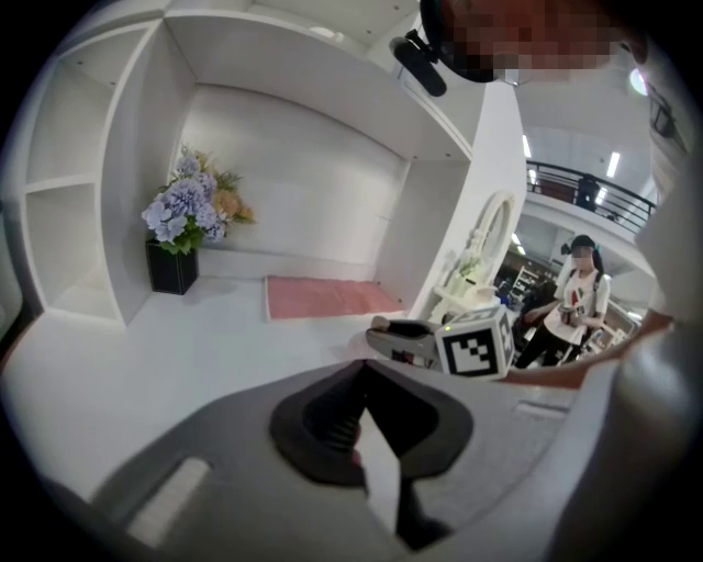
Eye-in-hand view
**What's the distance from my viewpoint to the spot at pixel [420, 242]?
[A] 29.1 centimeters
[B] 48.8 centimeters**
B

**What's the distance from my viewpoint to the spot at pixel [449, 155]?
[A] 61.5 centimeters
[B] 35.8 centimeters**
B

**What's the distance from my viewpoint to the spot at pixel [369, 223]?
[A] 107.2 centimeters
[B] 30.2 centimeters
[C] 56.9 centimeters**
C

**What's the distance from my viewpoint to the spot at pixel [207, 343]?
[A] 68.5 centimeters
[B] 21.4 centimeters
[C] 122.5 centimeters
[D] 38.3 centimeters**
B

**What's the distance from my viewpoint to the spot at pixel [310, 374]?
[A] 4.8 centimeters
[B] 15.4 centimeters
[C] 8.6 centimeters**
C

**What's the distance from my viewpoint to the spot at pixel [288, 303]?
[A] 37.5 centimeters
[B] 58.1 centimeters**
A

